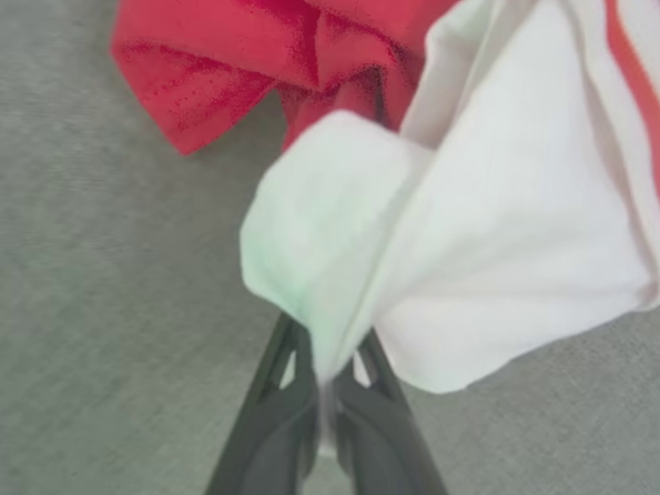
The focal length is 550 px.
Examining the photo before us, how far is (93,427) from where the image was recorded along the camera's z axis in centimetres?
14.2

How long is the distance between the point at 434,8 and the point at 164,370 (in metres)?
0.110

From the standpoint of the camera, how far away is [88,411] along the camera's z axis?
0.464ft

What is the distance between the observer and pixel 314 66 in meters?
0.119

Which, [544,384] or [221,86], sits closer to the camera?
[221,86]

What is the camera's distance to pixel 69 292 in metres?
0.137

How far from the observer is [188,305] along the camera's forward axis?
0.143m

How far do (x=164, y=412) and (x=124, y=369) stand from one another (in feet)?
0.052

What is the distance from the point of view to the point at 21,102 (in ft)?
0.428

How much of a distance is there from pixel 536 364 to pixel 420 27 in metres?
0.113

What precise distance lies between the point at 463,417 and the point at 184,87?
12.4 cm

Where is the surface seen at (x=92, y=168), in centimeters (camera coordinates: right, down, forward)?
(-5.9, -2.0, 13.5)

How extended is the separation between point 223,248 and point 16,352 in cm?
5.7

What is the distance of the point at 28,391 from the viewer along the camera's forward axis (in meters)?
0.138

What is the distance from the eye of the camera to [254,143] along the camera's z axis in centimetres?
14.1

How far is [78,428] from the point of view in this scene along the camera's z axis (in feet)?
0.464

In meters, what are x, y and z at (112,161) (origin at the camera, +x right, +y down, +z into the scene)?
(-0.054, -0.022, 0.135)

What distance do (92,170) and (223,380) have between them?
6.4cm

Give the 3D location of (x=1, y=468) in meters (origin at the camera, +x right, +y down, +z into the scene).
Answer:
(-0.083, 0.056, 0.139)
